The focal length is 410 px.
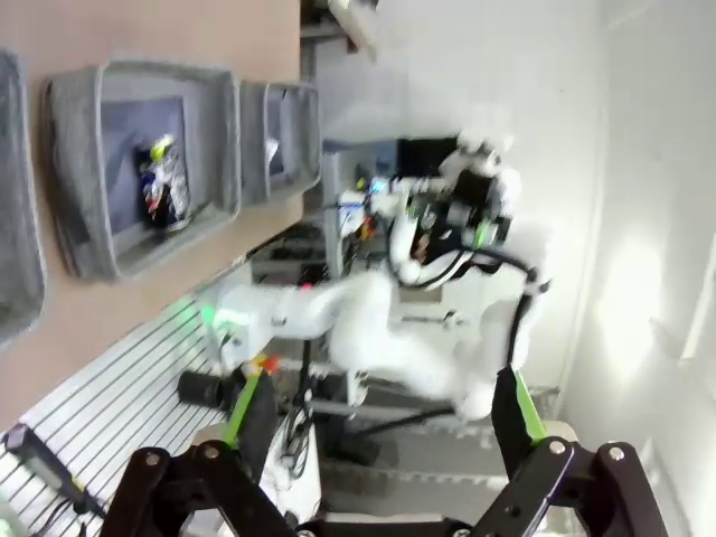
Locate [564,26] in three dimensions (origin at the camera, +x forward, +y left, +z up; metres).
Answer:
(2.732, -1.753, 2.157)

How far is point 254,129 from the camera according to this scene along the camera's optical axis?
24.61 inches

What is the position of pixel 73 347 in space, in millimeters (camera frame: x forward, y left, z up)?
(366, 319, -79)

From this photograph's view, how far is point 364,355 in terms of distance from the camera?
2.613ft

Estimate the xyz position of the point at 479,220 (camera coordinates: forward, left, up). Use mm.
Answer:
(576, -173, 80)

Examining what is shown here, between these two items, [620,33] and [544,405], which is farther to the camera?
[544,405]

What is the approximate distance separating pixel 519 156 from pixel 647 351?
194.4 centimetres

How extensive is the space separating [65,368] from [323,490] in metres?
3.139

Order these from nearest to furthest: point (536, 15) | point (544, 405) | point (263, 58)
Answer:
point (263, 58) < point (536, 15) < point (544, 405)

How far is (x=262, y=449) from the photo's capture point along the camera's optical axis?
0.390 feet

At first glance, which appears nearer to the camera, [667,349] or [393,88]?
[667,349]

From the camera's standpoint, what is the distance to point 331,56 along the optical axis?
331.7 centimetres

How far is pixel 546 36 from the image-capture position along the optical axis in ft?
9.234

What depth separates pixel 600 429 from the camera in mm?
2778

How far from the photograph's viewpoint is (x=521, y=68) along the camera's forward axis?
2978 mm

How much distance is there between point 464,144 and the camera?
1.937 feet

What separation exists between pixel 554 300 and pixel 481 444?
1.523m

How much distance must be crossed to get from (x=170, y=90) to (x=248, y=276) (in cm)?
63.6

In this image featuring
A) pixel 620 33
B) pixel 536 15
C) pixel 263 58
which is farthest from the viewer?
pixel 536 15

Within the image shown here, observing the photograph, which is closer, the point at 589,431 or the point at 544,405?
the point at 589,431

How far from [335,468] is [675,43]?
402.6 cm

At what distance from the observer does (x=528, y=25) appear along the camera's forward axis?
2816 mm

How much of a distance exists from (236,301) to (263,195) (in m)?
0.337
